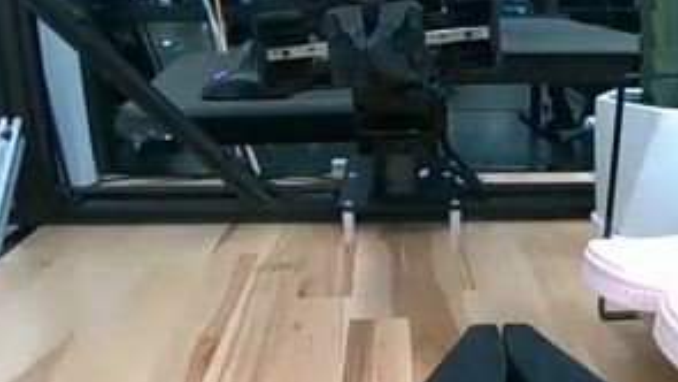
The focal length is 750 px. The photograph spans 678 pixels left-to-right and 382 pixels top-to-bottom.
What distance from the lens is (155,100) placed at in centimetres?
75.7

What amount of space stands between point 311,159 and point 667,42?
1.930ft

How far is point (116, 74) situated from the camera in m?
0.753

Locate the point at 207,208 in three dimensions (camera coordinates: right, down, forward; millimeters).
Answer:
(-130, 19, 784)

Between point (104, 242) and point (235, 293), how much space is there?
0.189 metres

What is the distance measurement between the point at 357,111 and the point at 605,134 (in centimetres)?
24.2

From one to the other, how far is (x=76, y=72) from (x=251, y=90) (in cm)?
30.4

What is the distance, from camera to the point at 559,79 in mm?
1062

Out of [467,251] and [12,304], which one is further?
[467,251]

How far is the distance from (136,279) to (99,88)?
27.6 cm

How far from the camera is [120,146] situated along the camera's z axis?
0.865 meters

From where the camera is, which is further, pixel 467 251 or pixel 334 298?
pixel 467 251

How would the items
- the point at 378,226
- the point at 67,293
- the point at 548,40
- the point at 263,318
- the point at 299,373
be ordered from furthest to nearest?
the point at 548,40
the point at 378,226
the point at 67,293
the point at 263,318
the point at 299,373

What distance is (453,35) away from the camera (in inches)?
23.10

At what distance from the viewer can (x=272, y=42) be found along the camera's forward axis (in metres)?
0.593

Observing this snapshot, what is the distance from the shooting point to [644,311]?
0.425 meters

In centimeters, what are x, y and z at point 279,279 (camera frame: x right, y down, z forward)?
(-4.7, 7.4, 63.0)

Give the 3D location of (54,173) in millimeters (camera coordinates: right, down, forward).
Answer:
(-278, -16, 780)

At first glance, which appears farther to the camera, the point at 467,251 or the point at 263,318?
the point at 467,251

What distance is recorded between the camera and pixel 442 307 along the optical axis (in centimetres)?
56.5

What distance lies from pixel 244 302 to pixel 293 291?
4.1 centimetres

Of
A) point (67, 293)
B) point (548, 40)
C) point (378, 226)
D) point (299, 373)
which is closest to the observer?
point (299, 373)

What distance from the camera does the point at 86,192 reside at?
0.816m
